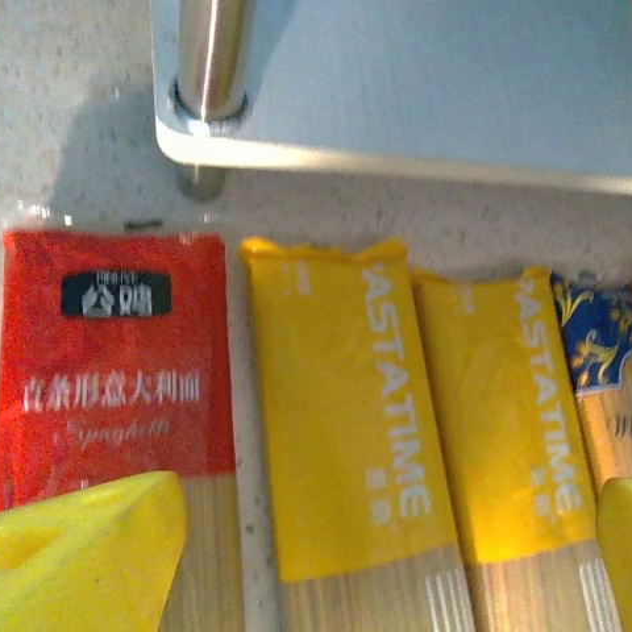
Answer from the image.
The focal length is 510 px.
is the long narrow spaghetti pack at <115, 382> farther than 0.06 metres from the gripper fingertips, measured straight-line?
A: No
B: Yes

B

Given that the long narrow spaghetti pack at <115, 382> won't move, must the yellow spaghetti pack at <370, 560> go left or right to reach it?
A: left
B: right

A

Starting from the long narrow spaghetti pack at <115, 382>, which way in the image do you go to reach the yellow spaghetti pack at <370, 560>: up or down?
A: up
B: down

B

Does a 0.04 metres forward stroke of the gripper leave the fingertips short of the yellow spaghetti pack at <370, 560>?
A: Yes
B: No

A

